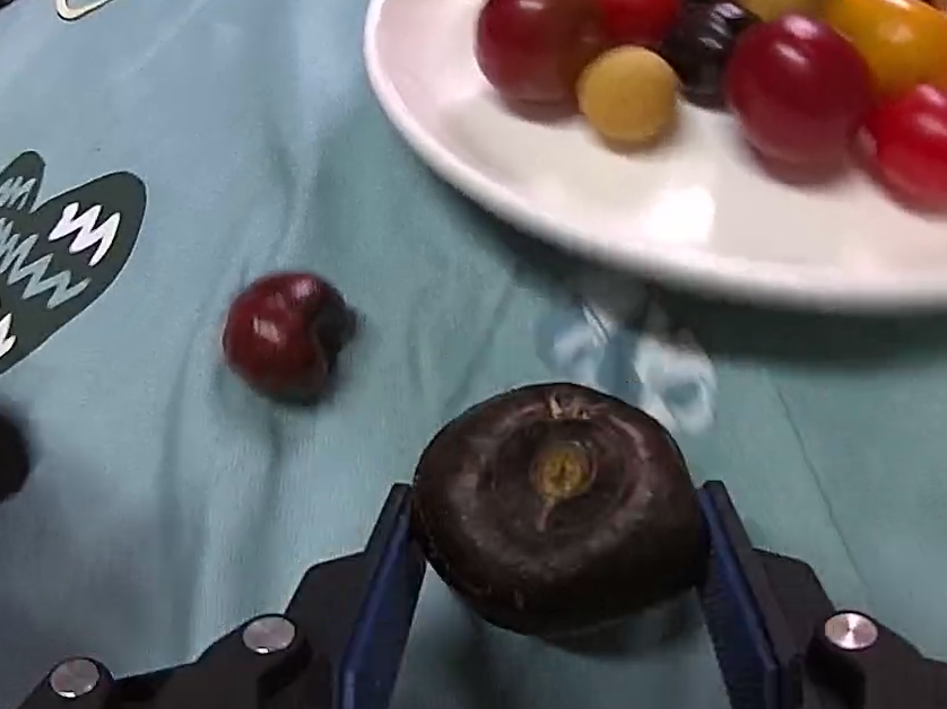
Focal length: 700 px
answer left or right: which way must the white plate at (687, 211) move to be horizontally centred in the image?
=> left
if the fingers only open to 9.2 cm, is the dark wrinkled fruit at (556, 507) narrow enough for them? (yes/no)
=> yes
Which direction, right or left, would a robot push the red tomato at (920, 140) to get it to the white plate at (687, 211)?
=> left
Which direction, right or left, gets the dark wrinkled fruit at (556, 507) over to the red tomato at (920, 140)?
=> right
